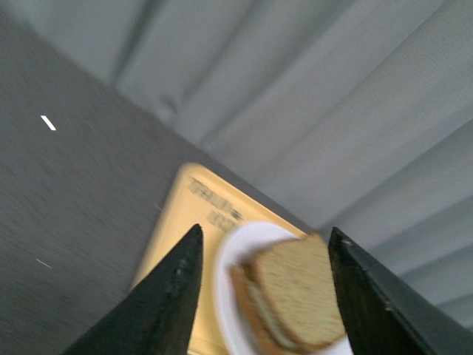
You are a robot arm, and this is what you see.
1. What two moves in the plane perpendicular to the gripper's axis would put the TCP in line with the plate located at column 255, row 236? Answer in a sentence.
In the end effector's frame, pointing the fingers straight at the plate located at column 255, row 236 calls for a shift of 1.5 centimetres to the right and 16.8 centimetres down.
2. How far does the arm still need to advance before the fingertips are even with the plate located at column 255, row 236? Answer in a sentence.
Depth-wise, along the approach, the plate located at column 255, row 236 lies in front of the fingers by 20.1 centimetres.
